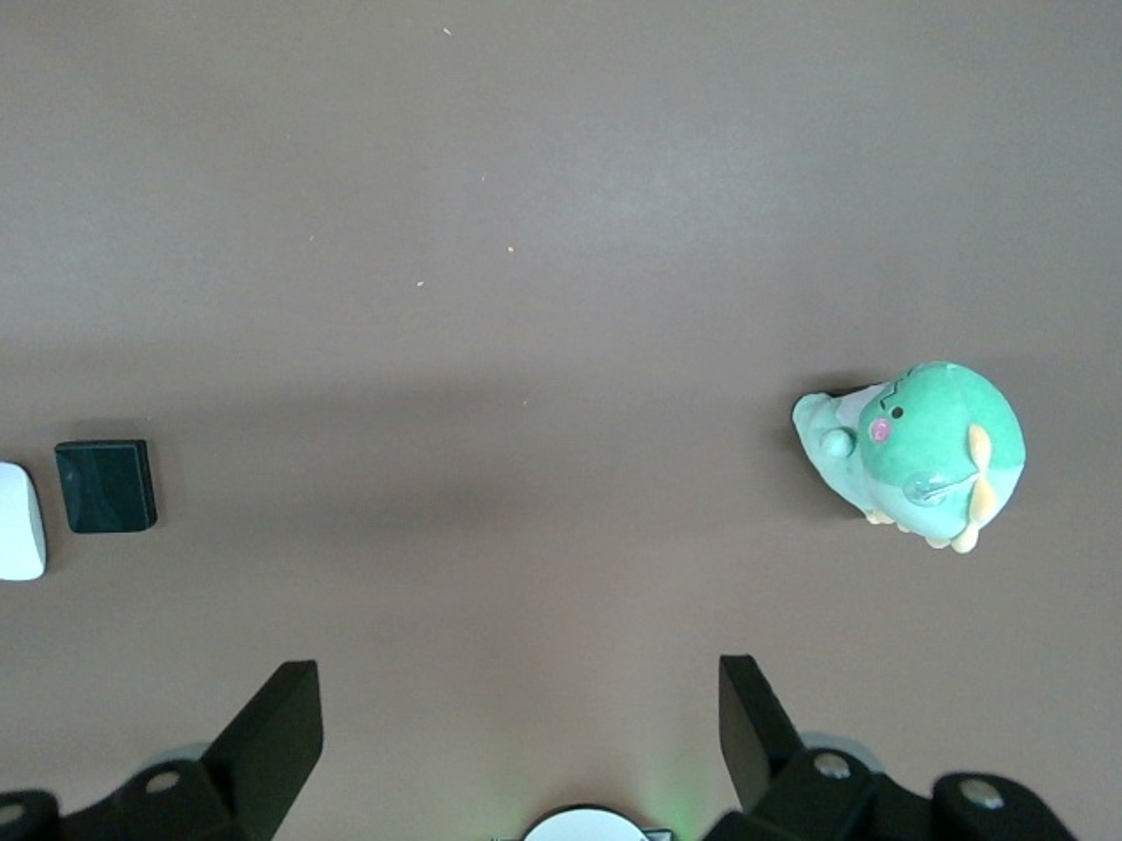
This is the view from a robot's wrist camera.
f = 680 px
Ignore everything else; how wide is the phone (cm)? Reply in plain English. Something like 7.9 centimeters.
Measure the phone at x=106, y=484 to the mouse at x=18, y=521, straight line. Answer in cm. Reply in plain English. About 9.1 centimeters, straight-line.
